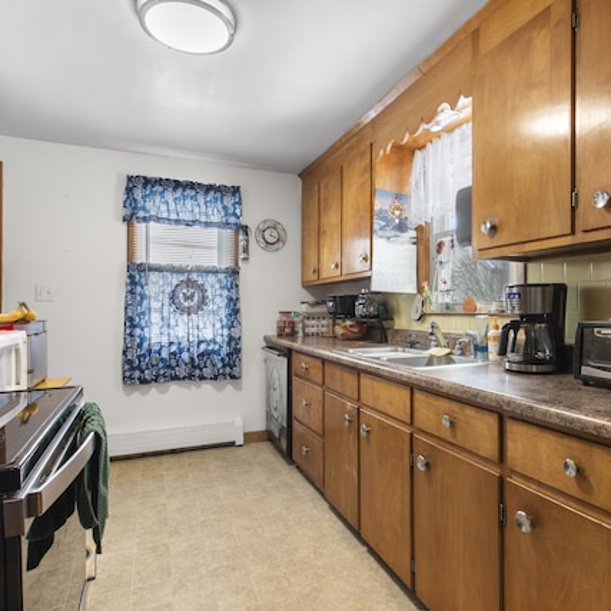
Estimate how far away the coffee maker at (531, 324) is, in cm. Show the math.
Edges: (532, 283), (532, 373)
Real size ≈ 31.8 cm
Size in the image = 373 - 283 = 90 px
Focal length ≈ 420 px
Depth = focal length · real size / size in the image = 420 · 31.8 / 90 = 148.4 cm
